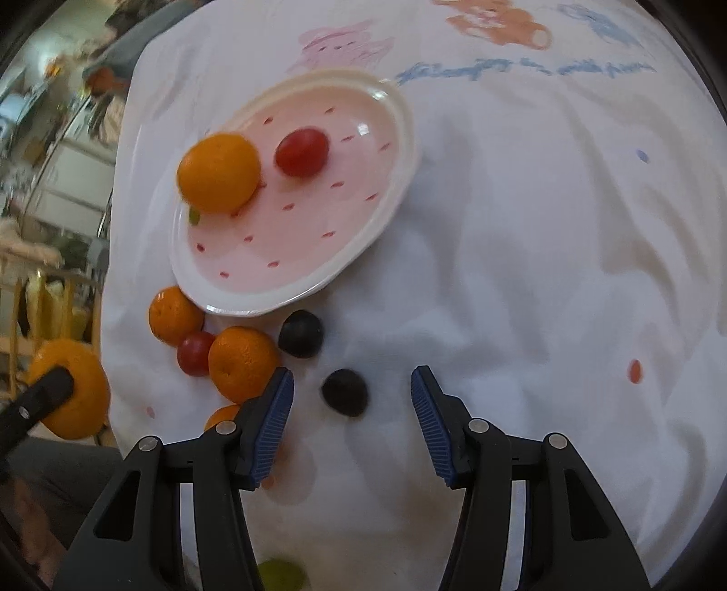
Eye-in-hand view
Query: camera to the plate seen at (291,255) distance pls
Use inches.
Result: Looks like 6.6 in.
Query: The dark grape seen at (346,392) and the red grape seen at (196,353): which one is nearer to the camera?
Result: It's the dark grape.
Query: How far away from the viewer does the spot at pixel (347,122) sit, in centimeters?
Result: It's about 17.1 cm away.
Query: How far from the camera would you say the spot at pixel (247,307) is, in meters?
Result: About 0.142 m.
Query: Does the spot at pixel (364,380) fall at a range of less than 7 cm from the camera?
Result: No.
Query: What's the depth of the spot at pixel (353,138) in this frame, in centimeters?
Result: About 16.8 cm from the camera.
